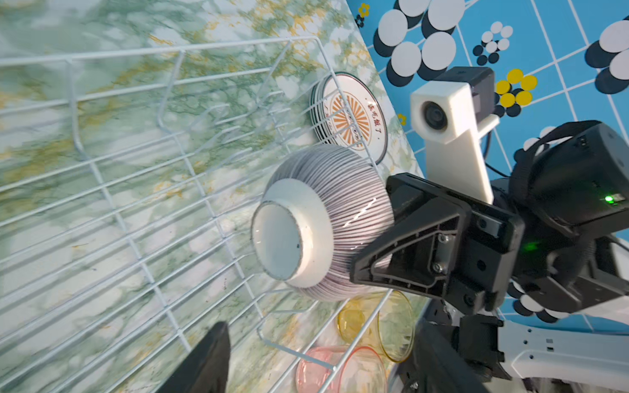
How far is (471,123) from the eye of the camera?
0.17 meters

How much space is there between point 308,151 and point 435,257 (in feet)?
0.36

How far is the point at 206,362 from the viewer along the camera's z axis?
0.265ft

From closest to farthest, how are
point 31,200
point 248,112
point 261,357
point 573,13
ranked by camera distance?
point 31,200, point 261,357, point 248,112, point 573,13

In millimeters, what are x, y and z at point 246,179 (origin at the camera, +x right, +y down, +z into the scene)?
(-93, -24, 398)

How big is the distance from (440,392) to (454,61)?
706 mm

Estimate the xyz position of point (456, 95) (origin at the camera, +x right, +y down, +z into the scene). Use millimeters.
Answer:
(84, -56, 163)

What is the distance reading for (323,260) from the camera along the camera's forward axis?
0.18 metres

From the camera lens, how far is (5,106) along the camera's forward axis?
25.9 cm

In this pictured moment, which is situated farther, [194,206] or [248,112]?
[248,112]

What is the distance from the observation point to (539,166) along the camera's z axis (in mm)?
219

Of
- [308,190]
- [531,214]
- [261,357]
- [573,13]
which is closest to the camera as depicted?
[308,190]

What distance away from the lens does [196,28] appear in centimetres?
39.4

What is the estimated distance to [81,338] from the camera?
268 mm

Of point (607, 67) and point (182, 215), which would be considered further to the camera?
point (607, 67)

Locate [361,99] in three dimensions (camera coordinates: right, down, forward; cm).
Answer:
(9.6, -18.5, 56.4)

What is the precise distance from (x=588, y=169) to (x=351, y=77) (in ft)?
1.39

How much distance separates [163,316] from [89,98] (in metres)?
0.21

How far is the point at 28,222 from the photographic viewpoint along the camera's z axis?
0.846ft

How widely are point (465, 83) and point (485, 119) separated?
0.110 ft

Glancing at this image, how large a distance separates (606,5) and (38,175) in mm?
825

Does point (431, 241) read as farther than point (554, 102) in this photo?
No

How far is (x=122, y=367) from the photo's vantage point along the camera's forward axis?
0.28 m
